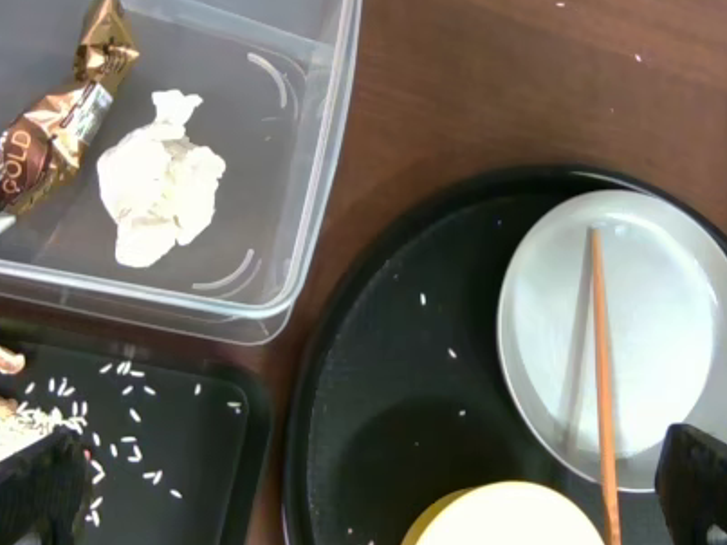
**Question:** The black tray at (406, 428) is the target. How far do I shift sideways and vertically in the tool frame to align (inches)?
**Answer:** 0.7 inches right; 6.6 inches down

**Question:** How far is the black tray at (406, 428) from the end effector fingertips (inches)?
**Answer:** 10.0 inches

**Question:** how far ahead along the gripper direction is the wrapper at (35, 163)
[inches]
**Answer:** 8.3 inches

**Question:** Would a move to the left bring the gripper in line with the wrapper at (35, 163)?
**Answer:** yes

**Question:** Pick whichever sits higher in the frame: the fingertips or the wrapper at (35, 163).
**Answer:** the wrapper at (35, 163)

